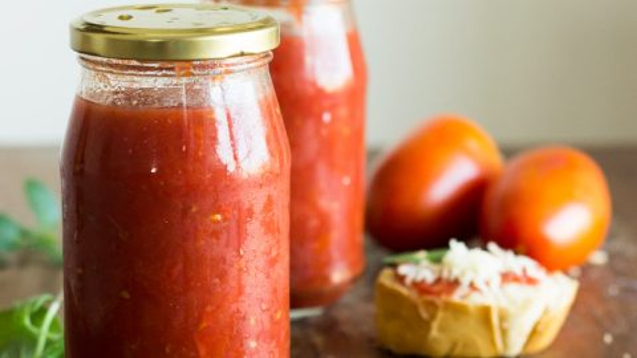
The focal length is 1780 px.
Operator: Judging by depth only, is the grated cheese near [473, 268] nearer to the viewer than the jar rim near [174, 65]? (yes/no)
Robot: No
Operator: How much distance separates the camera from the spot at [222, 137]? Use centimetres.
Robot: Roughly 50.9 centimetres
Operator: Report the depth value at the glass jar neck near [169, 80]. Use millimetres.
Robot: Roughly 507 millimetres
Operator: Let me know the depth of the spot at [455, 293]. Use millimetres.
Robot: Roughly 607 millimetres
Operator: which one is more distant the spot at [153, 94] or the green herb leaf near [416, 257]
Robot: The green herb leaf near [416, 257]
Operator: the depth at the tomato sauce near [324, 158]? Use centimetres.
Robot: Roughly 62.6 centimetres
